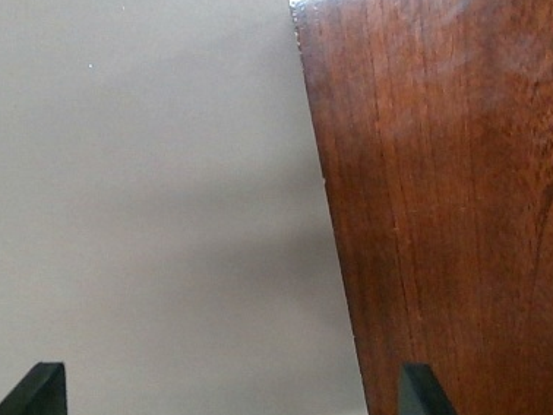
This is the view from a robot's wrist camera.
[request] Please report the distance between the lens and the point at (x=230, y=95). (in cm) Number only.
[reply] 53.4
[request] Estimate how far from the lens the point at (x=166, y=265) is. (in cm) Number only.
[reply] 58.5
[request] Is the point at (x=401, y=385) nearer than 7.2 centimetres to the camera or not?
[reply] no
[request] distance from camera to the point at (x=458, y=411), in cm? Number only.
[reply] 38.0
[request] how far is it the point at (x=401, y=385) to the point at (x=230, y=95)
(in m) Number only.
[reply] 0.421
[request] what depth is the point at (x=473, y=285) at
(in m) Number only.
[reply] 0.357
